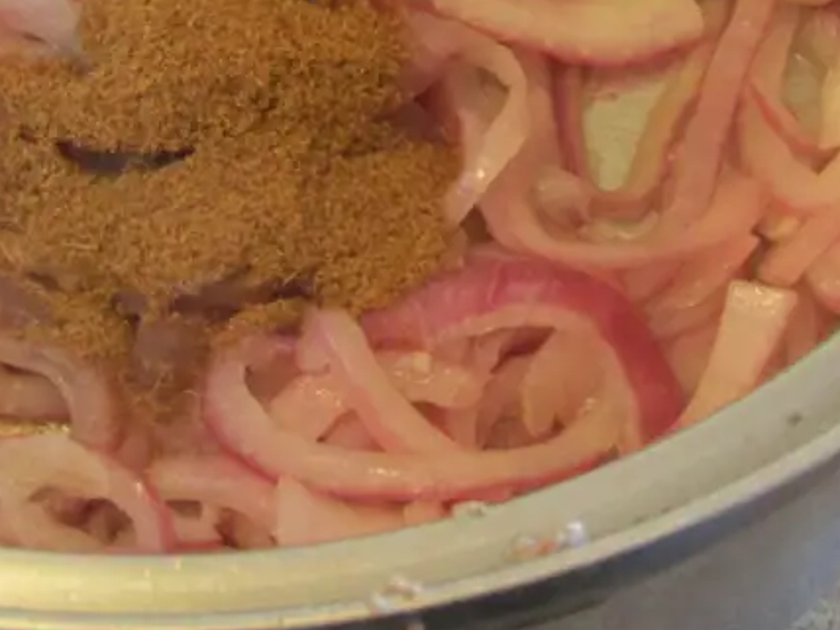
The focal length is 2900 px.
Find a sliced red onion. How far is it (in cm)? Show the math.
Location: (389, 468)
Endpoints: (209, 424), (607, 456)
Span in the image = sqrt((607 - 209)^2 + (456 - 424)^2) = 399 px
True span ≈ 4.5 cm
Distance from the camera = focal length * true span / span in the image = 2900 * 4.5 / 399 = 32.7 cm
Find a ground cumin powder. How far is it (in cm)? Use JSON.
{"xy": [210, 146], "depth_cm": 34.9}
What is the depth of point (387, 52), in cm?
35.7
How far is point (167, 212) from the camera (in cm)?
34.4
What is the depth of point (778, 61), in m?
0.37
